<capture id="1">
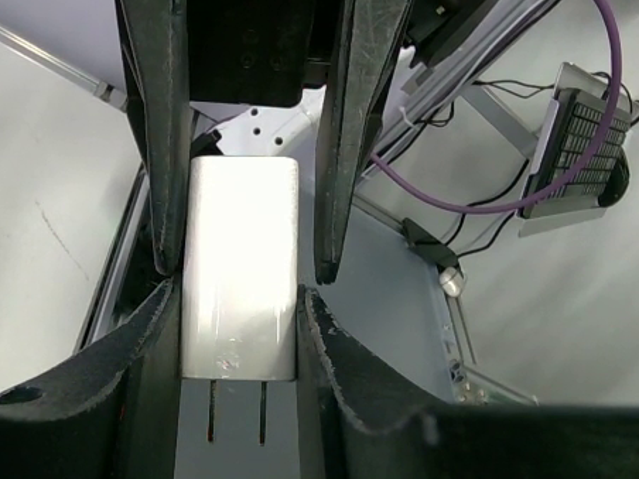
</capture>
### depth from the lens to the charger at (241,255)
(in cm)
14.0 cm

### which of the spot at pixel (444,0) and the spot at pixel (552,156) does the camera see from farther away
The spot at pixel (552,156)

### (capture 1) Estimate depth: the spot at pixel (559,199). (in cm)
70.5 cm

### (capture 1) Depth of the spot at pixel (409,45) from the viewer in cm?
48.9 cm

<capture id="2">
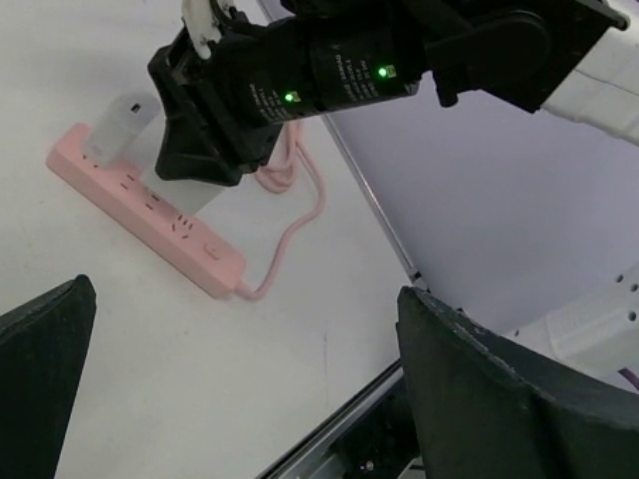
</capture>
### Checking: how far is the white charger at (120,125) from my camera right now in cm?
42.2 cm

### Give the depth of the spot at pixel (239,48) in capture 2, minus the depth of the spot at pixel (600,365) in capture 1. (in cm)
-117.3 cm

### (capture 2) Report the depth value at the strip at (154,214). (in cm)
47.7 cm

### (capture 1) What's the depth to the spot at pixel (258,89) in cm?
18.9 cm

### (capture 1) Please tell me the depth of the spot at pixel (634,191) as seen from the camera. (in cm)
108.8 cm

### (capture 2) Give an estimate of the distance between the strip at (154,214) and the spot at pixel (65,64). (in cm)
18.2 cm

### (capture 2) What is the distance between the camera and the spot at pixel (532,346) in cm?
48.1 cm

